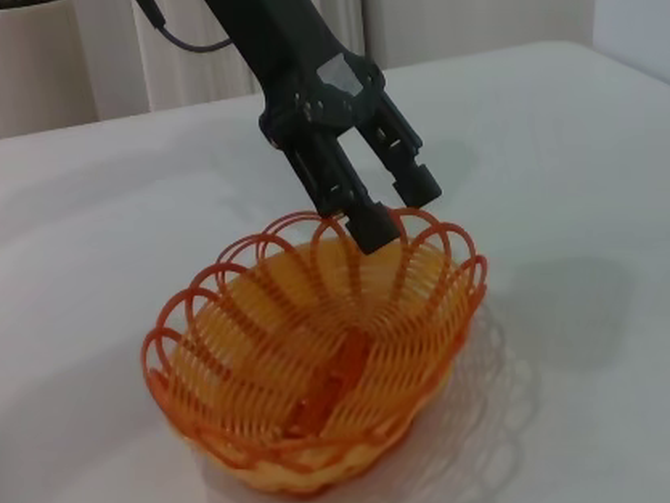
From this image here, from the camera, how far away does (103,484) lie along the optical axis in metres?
0.372

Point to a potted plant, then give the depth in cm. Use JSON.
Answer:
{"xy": [10, 50], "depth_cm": 202.5}

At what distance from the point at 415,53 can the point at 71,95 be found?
826 mm

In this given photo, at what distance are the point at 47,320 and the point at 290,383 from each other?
146mm

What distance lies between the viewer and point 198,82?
1.887m

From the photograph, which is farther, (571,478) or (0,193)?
(0,193)

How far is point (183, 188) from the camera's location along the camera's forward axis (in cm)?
61.4

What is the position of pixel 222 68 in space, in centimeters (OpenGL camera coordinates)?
(-21.5, 35.1, -187.7)

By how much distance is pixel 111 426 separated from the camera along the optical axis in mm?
403

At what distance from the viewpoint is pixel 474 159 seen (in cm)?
61.5

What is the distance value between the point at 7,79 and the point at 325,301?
5.838ft

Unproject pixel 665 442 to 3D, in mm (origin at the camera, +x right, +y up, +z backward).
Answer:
(124, -72, -362)

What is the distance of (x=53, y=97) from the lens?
83.05 inches

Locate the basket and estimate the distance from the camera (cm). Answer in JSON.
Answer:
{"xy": [315, 355], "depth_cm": 42.1}

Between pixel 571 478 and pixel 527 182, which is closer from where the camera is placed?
pixel 571 478

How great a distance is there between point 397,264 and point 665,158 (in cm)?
23.6

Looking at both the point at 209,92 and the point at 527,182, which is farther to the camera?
the point at 209,92

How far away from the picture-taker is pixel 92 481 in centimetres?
37.4

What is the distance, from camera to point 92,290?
50.9cm
